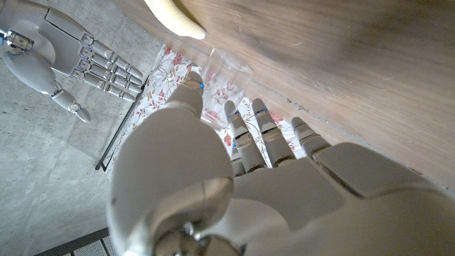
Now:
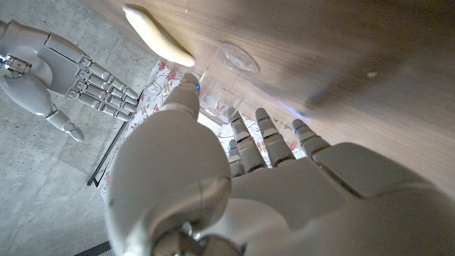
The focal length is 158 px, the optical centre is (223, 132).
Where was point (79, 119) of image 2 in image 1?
[86, 104]
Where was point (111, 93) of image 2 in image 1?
[115, 73]
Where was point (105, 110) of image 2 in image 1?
[111, 91]
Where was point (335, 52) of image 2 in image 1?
out of view
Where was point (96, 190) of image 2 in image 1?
[104, 175]
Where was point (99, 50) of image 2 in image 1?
[103, 32]
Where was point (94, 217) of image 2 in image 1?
[103, 201]
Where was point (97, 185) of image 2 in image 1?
[104, 169]
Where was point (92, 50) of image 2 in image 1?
[97, 32]
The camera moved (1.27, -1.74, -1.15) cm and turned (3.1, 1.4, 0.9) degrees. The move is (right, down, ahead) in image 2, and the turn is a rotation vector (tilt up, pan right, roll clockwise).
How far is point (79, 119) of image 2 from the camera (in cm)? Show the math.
Same point in image 1: (86, 104)
Lens distortion: small
Without the rotation = (86, 104) rotated by (-3.1, -1.4, -0.9) degrees = (80, 114)
Shift in y = 114 - 119 = -5 px, too small to triangulate
Estimated depth ≈ 83.2 cm
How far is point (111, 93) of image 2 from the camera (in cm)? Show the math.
Same point in image 1: (115, 73)
Lens distortion: small, but non-square pixels can throw off triangulation
Estimated depth ≈ 33.0 cm
